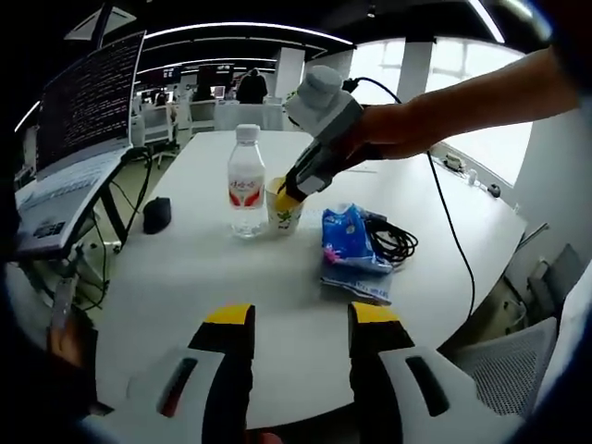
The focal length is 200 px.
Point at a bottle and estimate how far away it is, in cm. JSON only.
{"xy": [245, 164], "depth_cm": 24.1}
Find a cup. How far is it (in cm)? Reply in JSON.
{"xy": [282, 221], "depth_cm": 31.1}
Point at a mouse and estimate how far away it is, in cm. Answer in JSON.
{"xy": [157, 210], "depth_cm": 28.7}
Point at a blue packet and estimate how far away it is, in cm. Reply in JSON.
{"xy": [346, 242], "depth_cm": 30.1}
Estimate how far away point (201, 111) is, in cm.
198.9
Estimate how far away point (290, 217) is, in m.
0.308
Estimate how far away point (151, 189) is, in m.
1.765
